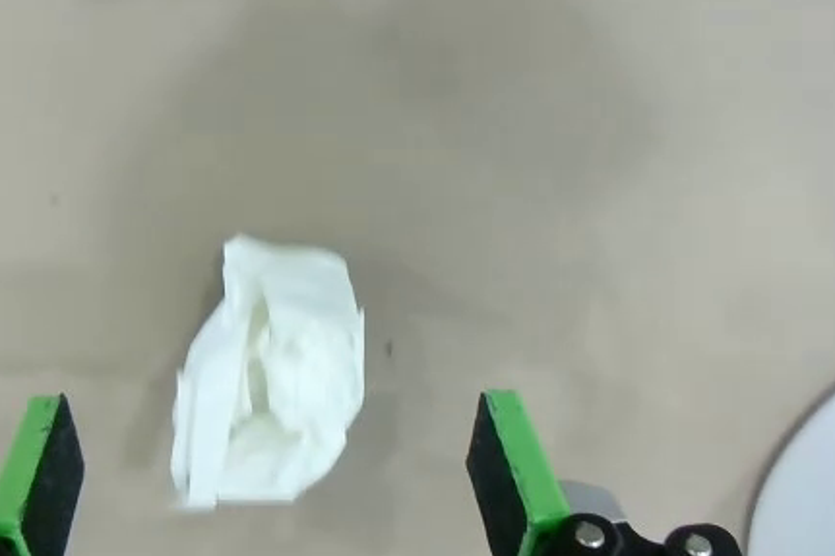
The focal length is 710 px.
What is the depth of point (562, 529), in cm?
9.6
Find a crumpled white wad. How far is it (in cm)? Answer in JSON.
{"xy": [270, 372], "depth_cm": 15.3}
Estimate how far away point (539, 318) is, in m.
0.174
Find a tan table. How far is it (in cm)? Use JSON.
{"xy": [628, 53], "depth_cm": 14.8}
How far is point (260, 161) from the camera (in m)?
0.154
